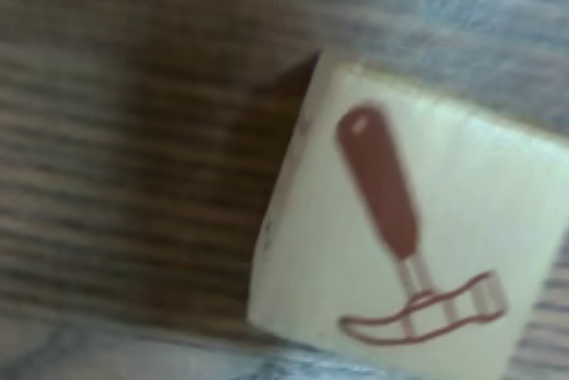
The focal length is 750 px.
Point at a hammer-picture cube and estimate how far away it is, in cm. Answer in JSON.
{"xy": [429, 190], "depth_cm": 8.5}
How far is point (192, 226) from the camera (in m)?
0.11
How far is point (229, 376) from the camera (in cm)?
11.8
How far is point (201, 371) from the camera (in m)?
0.12
